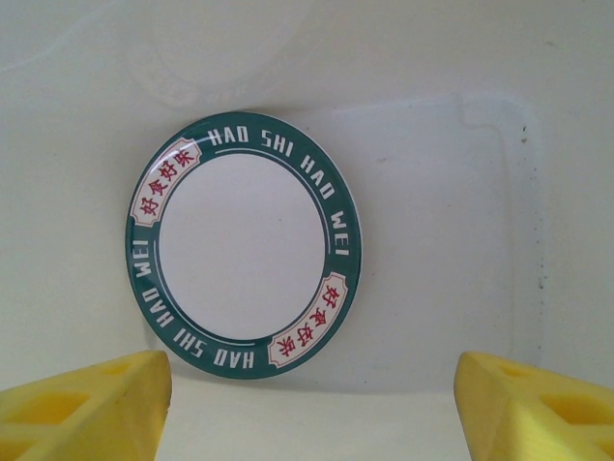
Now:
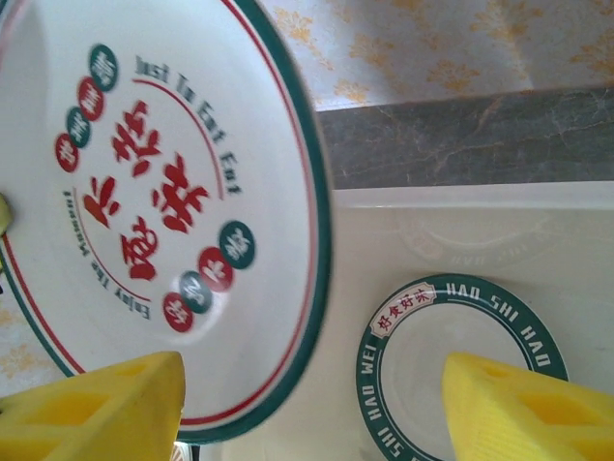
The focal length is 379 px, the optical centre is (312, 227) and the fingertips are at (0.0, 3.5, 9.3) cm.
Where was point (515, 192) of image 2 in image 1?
out of view
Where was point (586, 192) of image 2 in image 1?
out of view
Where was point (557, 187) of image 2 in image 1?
out of view
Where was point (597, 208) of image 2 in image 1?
out of view
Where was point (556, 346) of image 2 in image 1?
[337, 170]
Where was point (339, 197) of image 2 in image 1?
out of view
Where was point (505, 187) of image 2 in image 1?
out of view
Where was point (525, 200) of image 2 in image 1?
out of view
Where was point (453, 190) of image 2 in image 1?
out of view
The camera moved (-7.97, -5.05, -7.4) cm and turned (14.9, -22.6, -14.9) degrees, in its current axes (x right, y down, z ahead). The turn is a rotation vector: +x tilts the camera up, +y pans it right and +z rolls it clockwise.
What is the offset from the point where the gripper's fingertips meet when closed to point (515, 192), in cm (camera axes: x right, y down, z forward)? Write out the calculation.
Same point in image 1: out of view, so can't triangulate
Depth by eye: about 19.2 cm
Right of the camera = (x - centre x) * depth / focal length = (515 - 312) * 19.2 / 379 = 10.3 cm
Down from the camera = (y - centre y) * depth / focal length = (192 - 227) * 19.2 / 379 = -1.8 cm
From the fingertips = (right, down, depth) - fingertips = (10.3, -1.8, 19.2) - (0.0, 3.5, 9.3) = (10.3, -5.3, 9.9) cm
Would the fingertips close on that exact spot? no
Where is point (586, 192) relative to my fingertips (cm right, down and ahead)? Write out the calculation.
Same point in image 1: out of view, so can't triangulate
Depth by eye: about 17.1 cm
Right of the camera = (x - centre x) * depth / focal length = (586 - 312) * 17.1 / 379 = 12.4 cm
Down from the camera = (y - centre y) * depth / focal length = (192 - 227) * 17.1 / 379 = -1.6 cm
From the fingertips = (right, down, depth) - fingertips = (12.4, -1.6, 17.1) - (0.0, 3.5, 9.3) = (12.4, -5.1, 7.8) cm
Would the fingertips close on that exact spot? no
